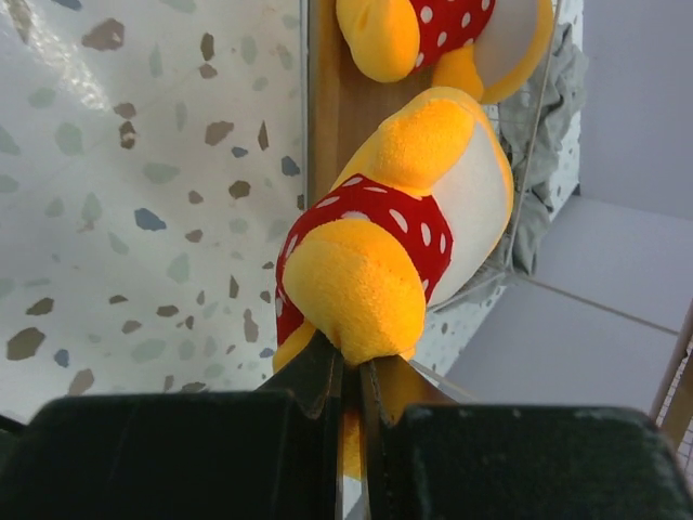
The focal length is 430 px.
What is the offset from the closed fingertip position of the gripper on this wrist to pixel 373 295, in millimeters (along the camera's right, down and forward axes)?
(5, -11, -52)

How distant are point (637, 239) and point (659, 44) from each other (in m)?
0.30

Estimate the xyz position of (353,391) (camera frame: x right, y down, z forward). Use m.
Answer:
(0.000, 0.028, 0.096)

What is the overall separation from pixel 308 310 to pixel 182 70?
19.0 cm

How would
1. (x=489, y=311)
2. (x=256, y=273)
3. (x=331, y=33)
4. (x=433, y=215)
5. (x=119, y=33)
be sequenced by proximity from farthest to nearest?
(x=489, y=311)
(x=256, y=273)
(x=331, y=33)
(x=119, y=33)
(x=433, y=215)

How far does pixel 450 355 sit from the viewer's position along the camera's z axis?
0.61m

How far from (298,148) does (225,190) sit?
0.06 metres

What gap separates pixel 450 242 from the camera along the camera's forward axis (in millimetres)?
178

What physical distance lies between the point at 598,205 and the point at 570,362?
13.06 inches

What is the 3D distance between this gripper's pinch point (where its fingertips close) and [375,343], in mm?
52

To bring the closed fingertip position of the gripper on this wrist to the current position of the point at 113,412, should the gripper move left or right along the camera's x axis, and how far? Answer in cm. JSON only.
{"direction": "left", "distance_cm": 1.8}

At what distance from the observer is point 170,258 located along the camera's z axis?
26.1 centimetres

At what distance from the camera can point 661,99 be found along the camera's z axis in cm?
59.0

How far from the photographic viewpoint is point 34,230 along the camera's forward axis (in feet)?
0.68

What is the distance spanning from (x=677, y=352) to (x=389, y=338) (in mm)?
147

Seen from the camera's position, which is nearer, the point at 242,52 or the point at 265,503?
the point at 265,503

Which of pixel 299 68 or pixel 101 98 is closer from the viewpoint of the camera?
pixel 101 98

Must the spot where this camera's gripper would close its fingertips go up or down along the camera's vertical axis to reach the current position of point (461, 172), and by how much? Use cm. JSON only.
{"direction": "up", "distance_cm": 5.5}

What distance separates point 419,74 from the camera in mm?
342

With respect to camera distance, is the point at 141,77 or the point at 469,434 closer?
the point at 469,434

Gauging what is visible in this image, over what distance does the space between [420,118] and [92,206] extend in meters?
0.18

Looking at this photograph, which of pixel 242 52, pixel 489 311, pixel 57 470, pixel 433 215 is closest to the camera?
pixel 57 470

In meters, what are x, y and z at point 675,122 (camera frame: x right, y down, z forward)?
(0.460, -0.206, 0.604)

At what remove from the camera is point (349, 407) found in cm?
9.6

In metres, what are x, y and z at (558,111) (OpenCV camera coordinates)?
(0.228, -0.175, 0.474)

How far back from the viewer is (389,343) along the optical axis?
99mm

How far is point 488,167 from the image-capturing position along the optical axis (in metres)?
0.18
